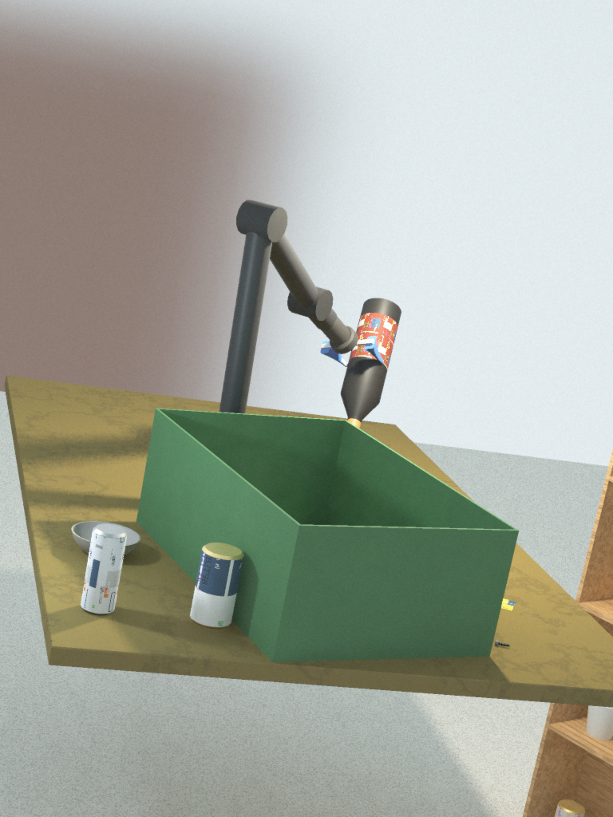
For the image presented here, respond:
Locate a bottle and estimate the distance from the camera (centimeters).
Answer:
(365,364), 324.0 centimeters

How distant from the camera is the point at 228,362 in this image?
2836 millimetres

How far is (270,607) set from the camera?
7.463 ft

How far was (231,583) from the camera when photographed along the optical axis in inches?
91.64

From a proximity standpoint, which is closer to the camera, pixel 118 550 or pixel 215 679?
pixel 118 550

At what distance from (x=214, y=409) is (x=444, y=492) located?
1.22 metres

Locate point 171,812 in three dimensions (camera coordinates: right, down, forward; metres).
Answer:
(-0.313, 0.935, 3.457)

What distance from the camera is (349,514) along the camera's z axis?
2.87m

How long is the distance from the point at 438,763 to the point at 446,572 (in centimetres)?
175.5

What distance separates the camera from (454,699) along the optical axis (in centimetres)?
439.6

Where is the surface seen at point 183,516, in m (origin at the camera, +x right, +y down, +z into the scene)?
(-0.213, 0.187, 2.581)

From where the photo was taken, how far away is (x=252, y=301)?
279.3 centimetres

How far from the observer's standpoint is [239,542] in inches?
93.70

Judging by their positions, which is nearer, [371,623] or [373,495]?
[371,623]

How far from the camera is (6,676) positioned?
13.075ft

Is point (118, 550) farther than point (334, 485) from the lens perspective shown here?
No

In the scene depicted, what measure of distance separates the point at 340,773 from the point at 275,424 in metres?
1.33

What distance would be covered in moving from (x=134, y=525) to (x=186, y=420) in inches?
8.49
